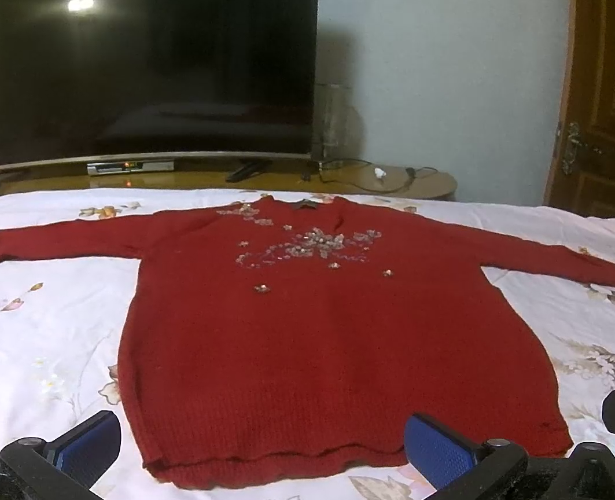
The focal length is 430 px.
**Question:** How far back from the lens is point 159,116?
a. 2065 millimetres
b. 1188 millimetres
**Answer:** b.

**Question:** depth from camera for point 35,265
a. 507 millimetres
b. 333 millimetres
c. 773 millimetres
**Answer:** a.

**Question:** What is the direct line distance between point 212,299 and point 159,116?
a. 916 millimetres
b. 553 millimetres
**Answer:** a.

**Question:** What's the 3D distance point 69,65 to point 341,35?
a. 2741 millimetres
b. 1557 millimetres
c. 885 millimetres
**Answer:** c.

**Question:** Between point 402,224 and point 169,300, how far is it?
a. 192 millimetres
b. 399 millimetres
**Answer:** b.

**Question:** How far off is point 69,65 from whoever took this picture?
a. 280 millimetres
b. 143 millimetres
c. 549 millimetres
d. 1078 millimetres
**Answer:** d.

